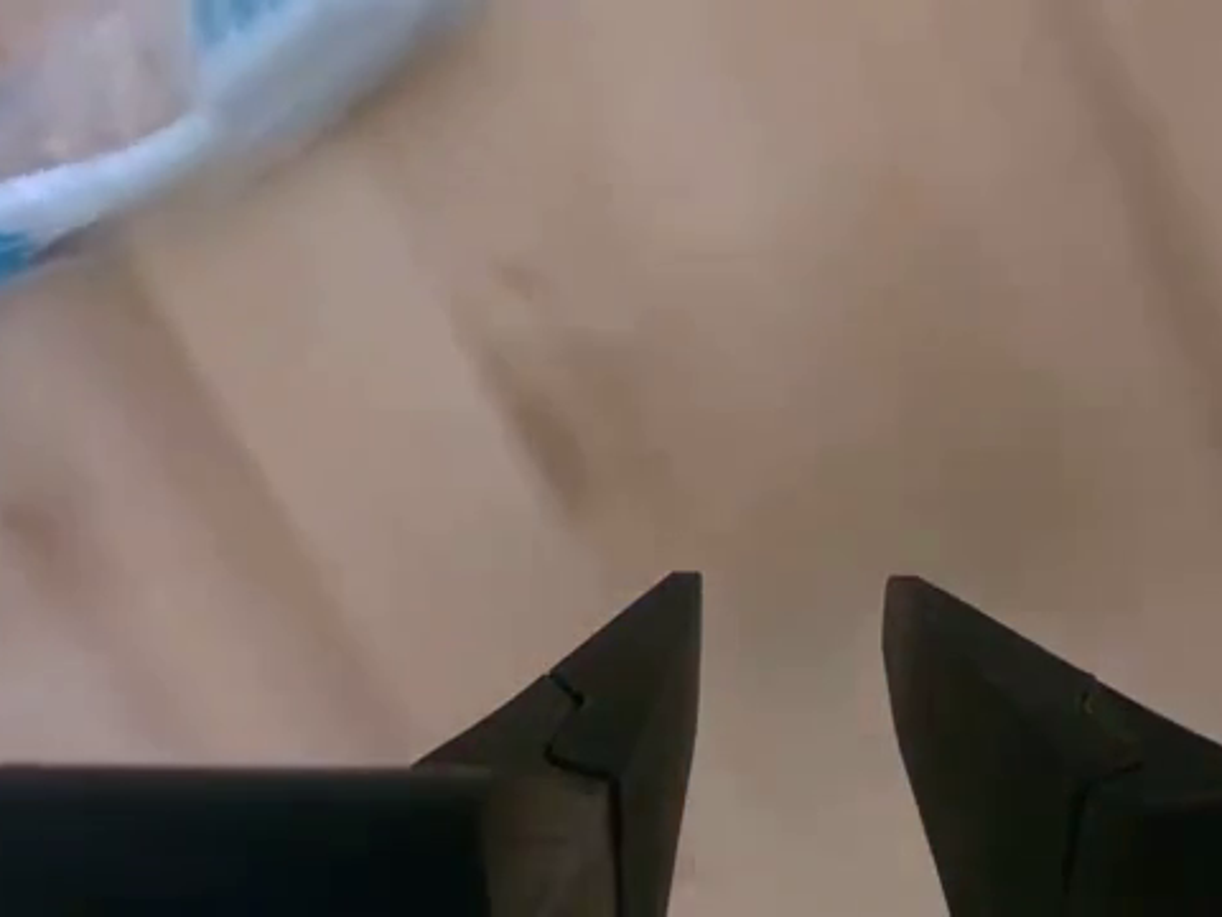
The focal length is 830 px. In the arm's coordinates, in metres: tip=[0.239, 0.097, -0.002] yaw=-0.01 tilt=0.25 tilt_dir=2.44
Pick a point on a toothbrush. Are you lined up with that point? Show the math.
Toothbrush: at (151, 128)
Where the gripper would land: (817, 572)
Offset right in the image: about -0.103 m
Offset up in the image: about 0.065 m
Image right, in the arm's axes = (cos(yaw), sin(yaw)) = (cos(-0.01), sin(-0.01)) = (1.000, -0.010)
Image up, in the arm's axes = (-sin(yaw), cos(yaw)) = (0.010, 1.000)
Move = offset right * image right + offset up * image up = -0.103 * (1.000, -0.010) + 0.065 * (0.010, 1.000) = (-0.102, 0.066) m
Goal = tip + move = (0.239, 0.097) + (-0.102, 0.066) = (0.137, 0.163) m
Length of the move = sqrt((-0.102)^2 + 0.066^2) = 0.121 m
Lined up (within 0.02 m)? 0.121 >= 0.02, so no
